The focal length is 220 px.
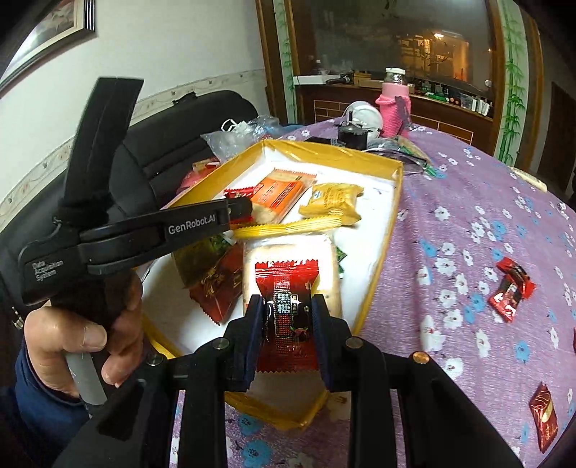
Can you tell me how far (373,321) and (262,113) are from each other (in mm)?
1876

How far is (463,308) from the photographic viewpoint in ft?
0.487

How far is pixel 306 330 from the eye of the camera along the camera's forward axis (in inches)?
4.34

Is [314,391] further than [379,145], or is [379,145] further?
[379,145]

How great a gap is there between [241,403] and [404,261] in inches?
7.45

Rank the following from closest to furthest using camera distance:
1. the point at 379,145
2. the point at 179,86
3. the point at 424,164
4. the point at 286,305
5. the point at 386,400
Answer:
the point at 386,400 → the point at 286,305 → the point at 424,164 → the point at 379,145 → the point at 179,86

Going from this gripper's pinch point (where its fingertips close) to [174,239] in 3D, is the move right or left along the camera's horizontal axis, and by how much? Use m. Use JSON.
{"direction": "left", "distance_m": 0.050}

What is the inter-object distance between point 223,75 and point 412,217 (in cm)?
165.1

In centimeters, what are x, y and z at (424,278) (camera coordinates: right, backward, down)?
(11.6, -16.0, 3.0)

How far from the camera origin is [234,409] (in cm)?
12.0

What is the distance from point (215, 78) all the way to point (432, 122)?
140.6 centimetres

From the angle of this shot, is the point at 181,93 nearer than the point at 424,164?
No

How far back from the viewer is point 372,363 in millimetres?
64

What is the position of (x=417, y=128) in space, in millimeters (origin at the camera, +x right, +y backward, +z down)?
(382, -506, -335)

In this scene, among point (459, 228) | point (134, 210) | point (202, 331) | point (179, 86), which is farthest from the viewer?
point (179, 86)

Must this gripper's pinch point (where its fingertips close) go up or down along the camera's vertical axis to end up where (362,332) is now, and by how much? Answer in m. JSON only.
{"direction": "down", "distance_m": 0.033}

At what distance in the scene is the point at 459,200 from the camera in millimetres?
264

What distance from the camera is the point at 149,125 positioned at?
85.6 cm

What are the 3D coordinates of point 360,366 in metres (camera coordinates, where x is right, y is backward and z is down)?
(0.025, -0.064, 0.042)

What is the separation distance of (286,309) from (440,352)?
130 mm

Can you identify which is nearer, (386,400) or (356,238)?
(386,400)

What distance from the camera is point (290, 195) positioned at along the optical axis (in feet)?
0.850

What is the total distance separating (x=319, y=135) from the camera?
463 mm

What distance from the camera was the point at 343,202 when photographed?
0.724 feet

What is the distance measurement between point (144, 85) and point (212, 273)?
4.584 feet

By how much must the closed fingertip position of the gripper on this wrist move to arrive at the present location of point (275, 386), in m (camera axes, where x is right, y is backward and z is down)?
(-0.010, -0.001, 0.064)

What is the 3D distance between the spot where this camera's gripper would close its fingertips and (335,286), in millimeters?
38
